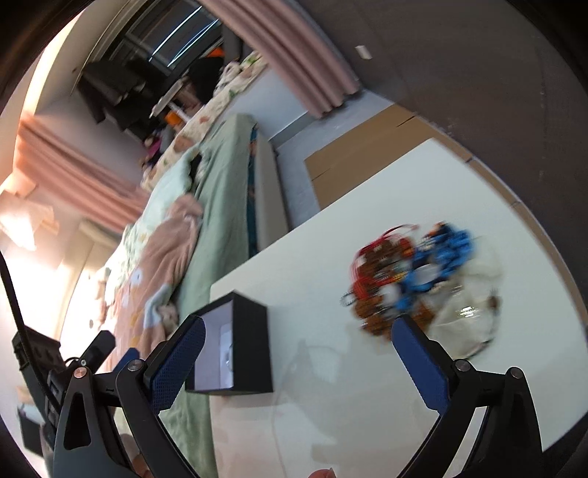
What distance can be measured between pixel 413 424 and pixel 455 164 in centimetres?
27.0

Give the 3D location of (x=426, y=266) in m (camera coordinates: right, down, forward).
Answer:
(0.107, 0.011, 0.166)

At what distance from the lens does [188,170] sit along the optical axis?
33.09 inches

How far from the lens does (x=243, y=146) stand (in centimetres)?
100.4

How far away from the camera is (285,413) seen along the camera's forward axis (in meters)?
0.200

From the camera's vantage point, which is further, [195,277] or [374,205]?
[195,277]

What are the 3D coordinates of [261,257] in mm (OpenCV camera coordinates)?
(-56, 7, 351)

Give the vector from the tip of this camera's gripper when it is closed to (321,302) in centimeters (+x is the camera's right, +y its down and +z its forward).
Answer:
(2.6, 1.8, 11.8)

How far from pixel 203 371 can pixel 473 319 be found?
0.319m

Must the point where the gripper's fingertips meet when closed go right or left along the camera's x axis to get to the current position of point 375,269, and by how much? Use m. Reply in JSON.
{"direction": "right", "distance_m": 0.068}

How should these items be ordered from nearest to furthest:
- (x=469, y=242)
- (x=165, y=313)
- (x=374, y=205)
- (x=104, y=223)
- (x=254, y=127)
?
(x=469, y=242), (x=374, y=205), (x=165, y=313), (x=254, y=127), (x=104, y=223)

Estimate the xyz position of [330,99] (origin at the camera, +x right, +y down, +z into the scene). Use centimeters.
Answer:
(22.5, -106.0, 128.9)

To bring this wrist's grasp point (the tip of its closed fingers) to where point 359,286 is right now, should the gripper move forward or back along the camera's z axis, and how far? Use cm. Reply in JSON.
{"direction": "forward", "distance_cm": 6.0}

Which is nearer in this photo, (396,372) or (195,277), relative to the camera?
(396,372)

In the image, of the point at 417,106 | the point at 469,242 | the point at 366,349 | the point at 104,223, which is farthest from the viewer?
the point at 104,223

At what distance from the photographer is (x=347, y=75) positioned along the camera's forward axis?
116.8cm

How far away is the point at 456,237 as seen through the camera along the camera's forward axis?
161mm

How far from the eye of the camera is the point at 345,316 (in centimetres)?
22.0

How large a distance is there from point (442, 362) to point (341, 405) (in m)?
0.150

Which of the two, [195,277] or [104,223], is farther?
[104,223]

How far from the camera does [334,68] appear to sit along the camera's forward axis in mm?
1118

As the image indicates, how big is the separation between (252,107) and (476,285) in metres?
1.722

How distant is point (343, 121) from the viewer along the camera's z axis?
4.204 feet

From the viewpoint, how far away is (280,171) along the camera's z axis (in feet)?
4.730

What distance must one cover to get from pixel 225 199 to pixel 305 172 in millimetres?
726

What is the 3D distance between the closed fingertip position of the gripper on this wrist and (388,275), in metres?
0.099

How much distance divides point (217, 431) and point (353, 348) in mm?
237
